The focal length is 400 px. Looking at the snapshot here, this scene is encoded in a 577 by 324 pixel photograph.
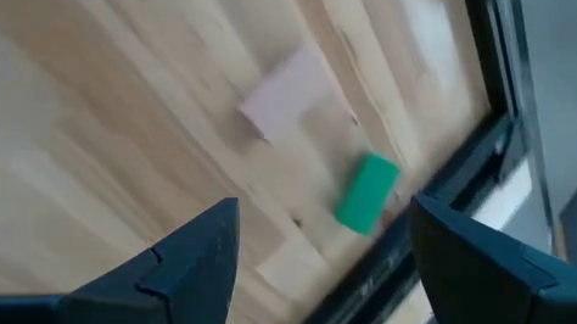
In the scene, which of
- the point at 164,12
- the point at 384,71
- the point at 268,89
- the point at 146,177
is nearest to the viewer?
the point at 164,12

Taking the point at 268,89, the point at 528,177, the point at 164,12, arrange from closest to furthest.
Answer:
the point at 164,12
the point at 268,89
the point at 528,177

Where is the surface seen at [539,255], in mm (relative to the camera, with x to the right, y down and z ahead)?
(46, 17, 72)

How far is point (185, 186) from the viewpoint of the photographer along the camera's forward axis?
25.0 cm

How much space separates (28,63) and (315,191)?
209 millimetres

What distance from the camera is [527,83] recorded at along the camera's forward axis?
42.3 cm

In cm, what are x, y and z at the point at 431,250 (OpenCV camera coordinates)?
(3.3, 2.0, 9.3)

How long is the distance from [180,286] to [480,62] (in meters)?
0.400

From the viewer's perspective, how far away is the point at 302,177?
0.995ft

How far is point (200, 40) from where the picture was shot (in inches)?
8.82

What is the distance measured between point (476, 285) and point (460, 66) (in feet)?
1.121

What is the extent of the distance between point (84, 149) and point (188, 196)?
6.9 centimetres

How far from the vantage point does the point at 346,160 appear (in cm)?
32.4

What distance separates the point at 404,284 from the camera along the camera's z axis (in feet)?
1.333

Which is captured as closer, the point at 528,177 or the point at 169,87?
the point at 169,87

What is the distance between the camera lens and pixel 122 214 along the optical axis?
23.3 cm

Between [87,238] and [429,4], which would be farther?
[429,4]

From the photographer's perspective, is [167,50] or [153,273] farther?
[167,50]

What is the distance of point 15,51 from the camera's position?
17.8cm

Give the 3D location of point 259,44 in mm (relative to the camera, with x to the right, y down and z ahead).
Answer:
(-18, -74, 246)

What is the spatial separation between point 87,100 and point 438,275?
0.612 ft

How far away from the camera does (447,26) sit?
1.118 ft

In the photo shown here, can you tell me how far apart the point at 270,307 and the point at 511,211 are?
38.2 centimetres
